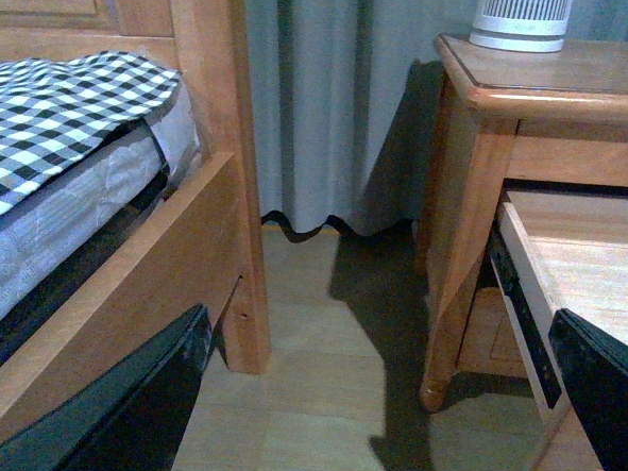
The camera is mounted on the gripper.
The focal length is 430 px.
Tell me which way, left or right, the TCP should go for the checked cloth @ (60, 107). Pretty sure it's left.
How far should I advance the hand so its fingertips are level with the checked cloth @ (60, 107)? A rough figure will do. 24 cm or so.
